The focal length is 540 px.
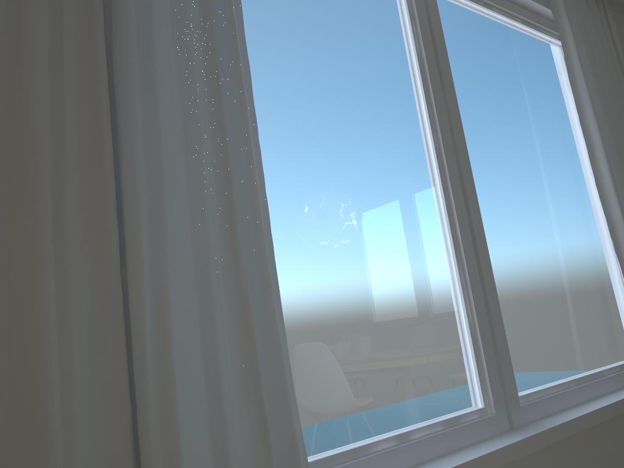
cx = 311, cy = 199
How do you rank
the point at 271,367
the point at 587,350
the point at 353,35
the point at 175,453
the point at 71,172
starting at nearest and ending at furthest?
1. the point at 175,453
2. the point at 71,172
3. the point at 271,367
4. the point at 353,35
5. the point at 587,350

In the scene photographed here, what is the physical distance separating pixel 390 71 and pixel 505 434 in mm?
1346

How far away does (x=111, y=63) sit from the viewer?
1226 millimetres

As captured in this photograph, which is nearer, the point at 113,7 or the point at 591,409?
the point at 113,7

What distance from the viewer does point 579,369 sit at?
2.29 meters

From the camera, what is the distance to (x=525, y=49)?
280 centimetres

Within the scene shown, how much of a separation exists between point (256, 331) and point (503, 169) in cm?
154

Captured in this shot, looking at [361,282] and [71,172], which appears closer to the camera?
[71,172]

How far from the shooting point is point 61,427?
921 mm

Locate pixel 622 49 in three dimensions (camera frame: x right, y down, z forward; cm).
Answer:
(196, -95, 341)

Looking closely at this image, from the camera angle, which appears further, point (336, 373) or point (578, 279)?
point (578, 279)

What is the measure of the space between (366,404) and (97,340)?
0.85 m

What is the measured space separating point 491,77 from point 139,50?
1.79 m

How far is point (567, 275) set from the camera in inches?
96.0

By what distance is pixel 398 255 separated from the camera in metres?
1.81

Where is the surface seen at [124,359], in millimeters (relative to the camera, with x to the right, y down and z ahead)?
(-353, 300, 1016)

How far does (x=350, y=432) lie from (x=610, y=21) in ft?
9.64

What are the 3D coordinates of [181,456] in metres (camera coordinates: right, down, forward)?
(-0.24, 0.46, 0.97)

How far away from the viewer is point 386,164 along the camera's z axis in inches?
74.5

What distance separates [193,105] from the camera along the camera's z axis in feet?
4.11

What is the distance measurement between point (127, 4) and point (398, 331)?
121cm

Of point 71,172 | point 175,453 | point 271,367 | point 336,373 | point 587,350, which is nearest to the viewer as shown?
point 175,453

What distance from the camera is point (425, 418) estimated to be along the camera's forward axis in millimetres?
1684
